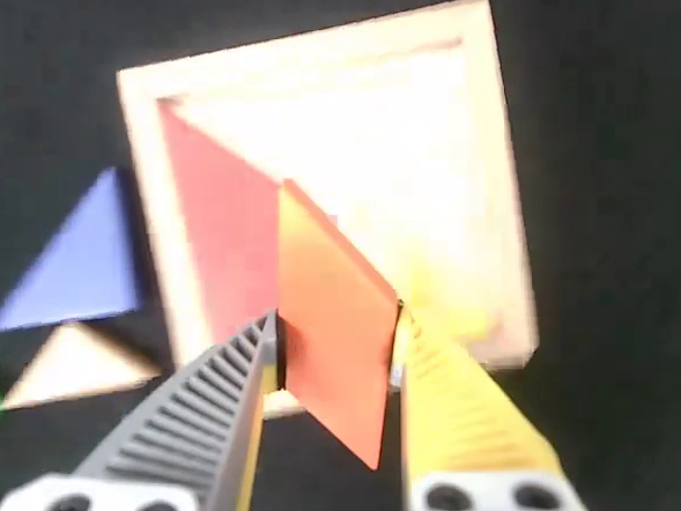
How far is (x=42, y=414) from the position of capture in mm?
178

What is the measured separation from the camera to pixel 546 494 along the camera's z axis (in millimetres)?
77

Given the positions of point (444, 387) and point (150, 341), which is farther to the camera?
point (150, 341)

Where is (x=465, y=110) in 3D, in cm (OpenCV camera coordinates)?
(4.1, -4.8, 17.3)

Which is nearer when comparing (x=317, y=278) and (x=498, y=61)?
(x=317, y=278)

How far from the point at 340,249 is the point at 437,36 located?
0.09 meters

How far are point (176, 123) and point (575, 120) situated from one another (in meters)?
0.13

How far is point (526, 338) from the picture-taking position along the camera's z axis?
187 mm

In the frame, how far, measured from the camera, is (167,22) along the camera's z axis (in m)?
0.16

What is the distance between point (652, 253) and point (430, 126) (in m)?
0.09

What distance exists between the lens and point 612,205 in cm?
18.6

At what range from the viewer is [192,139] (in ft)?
0.54

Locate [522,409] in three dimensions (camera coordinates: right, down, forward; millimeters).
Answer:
(65, 56, 194)

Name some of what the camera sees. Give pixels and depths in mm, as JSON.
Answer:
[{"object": "violet-blue triangle", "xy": [75, 265], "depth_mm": 167}, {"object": "square wooden tray", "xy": [494, 148], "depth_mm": 175}, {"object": "tan triangle", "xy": [73, 362], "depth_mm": 175}, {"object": "red triangle", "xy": [216, 222], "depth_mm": 167}]

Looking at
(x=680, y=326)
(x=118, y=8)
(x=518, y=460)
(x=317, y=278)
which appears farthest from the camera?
(x=680, y=326)

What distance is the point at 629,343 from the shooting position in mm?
195

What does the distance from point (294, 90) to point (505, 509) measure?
13.2cm

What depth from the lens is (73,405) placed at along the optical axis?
0.586 feet
